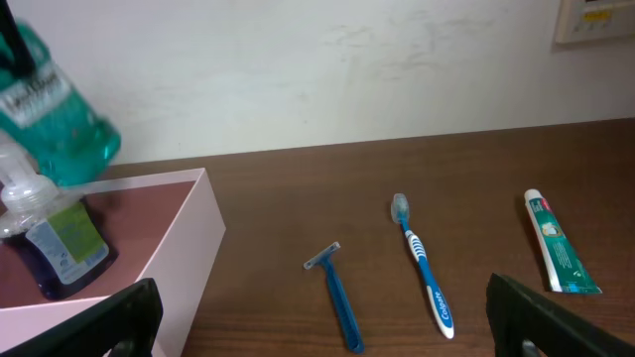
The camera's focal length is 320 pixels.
Q1. Is my hand over to the right of the bottle at (50, 231)?
a) No
b) Yes
A1. b)

Q2. Compared with the toothbrush at (400, 209), is the bottle at (50, 231) on the right or the left in the picture?
a) left
b) right
A2. a)

Q3. Does moving the gripper forward 40 centimeters result in the fingertips passing the toothbrush at (400, 209)?
a) Yes
b) No
A3. a)

